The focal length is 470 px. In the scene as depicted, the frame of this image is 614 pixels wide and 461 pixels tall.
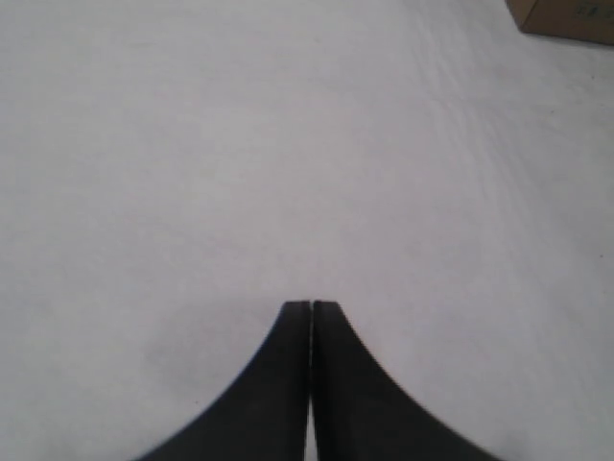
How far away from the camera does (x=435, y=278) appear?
0.963 ft

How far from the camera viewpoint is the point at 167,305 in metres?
0.264

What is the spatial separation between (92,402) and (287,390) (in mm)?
180

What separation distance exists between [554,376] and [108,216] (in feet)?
0.922

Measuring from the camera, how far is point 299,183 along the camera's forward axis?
1.091ft

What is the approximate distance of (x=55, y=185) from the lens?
1.064 feet

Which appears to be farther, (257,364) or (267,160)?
(267,160)

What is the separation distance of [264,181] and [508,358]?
191mm

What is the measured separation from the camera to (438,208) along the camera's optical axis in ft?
0.997

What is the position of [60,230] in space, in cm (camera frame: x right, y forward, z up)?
(-15.2, 29.5, -1.2)

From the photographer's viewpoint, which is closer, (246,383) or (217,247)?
(246,383)

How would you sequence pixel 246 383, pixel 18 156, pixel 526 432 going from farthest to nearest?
pixel 18 156 > pixel 526 432 > pixel 246 383

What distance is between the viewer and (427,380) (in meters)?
0.248

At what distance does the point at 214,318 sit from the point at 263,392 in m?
0.193

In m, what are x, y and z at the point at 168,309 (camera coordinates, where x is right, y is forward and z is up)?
(-0.077, 0.262, -0.055)

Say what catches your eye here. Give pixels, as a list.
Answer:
- box (566,18)

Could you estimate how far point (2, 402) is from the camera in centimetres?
21.3

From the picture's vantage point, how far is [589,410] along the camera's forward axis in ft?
0.810
